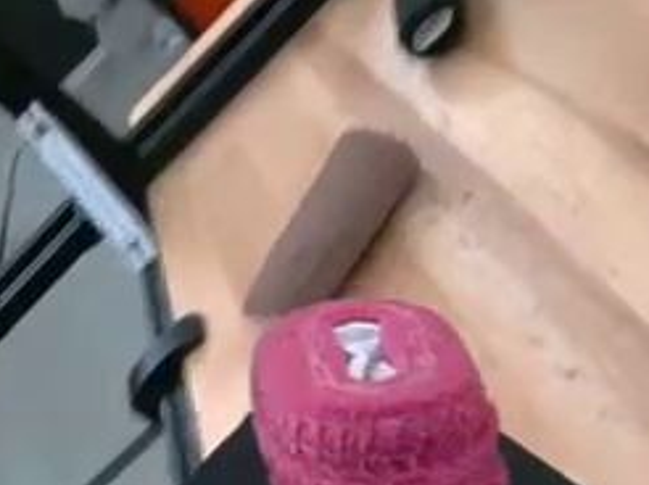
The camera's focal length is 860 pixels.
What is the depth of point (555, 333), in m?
0.297
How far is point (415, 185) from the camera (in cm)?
41.3
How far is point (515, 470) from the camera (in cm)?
8.5
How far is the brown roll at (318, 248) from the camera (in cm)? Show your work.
True size ≈ 10.2 cm
Edge pixels: (274, 315), (393, 137)
Apparent size = √((393 − 274)² + (315 − 137)²) = 214 px
Depth = focal length × true size ÷ apparent size = 860 × 10.2 ÷ 214 = 41.0 cm
